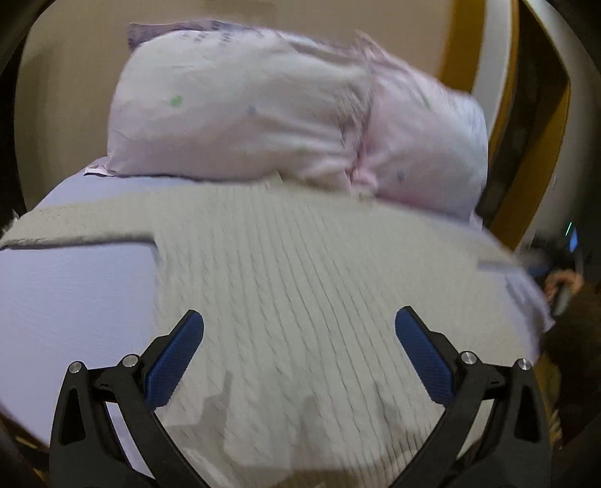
Work out how far point <433, 326> is from point <235, 354>. Use inches. Answer in JSON. -> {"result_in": 8.5}
Guess how far point <324, 410> is from the lens. Use inches. Answer in JSON. -> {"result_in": 5.5}
What's the distance between point <234, 395> and point <357, 377>? Use inches. Answer in JSON. -> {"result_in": 3.9}
Between point <443, 110> and point <234, 395>, which is nearer the lens? Answer in JSON. -> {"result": "point <234, 395>"}
Estimate the distance between the camera and point <357, 377>. Use inches. Answer in JSON. -> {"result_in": 6.5}
which one closer to camera, point <433, 326> or point <235, 354>? Answer in JSON. -> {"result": "point <235, 354>"}
